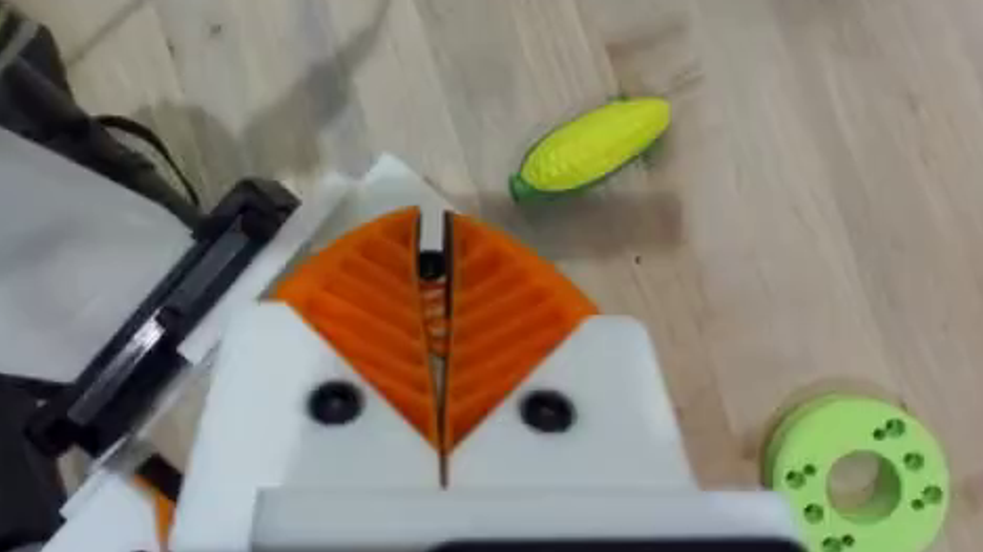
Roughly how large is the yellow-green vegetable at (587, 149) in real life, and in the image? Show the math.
Actual span ~ 9.1 cm
Endpoints: (511, 188), (669, 109)
Span in pixels = sqrt((669 - 511)**2 + (188 - 109)**2) = 177 px
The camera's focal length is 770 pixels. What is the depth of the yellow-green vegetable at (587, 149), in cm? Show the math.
Depth = focal length * actual span / span in pixels = 770 * 9.1 / 177 = 39.6 cm
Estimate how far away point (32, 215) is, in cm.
18.3
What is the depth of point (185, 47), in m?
0.425
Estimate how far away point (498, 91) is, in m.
0.421
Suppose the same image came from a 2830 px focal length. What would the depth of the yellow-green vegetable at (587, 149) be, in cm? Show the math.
Depth = focal length * actual span / span in pixels = 2830 * 9.1 / 177 = 145.5 cm
